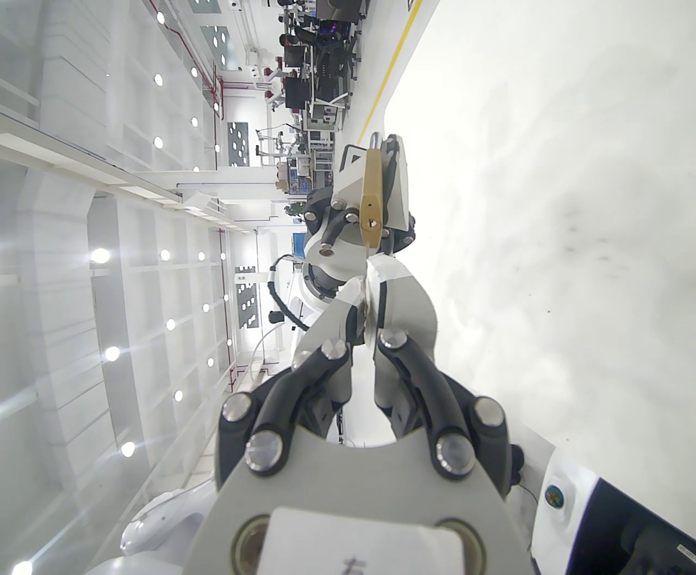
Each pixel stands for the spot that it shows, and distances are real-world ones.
distance from the point at x=113, y=405 to the point at x=113, y=370? Roughly is fine.
Answer: Roughly 0.5 metres.
Who is nearer to the camera, the point at x=113, y=405 or the point at x=272, y=439?
Answer: The point at x=272, y=439.
Is the point at x=555, y=490 in front of the point at x=87, y=175, as seen from the camera?
Answer: Yes.
How much distance separates the camera from the point at x=112, y=77? Roughly is fine.
Answer: Roughly 3.1 metres.
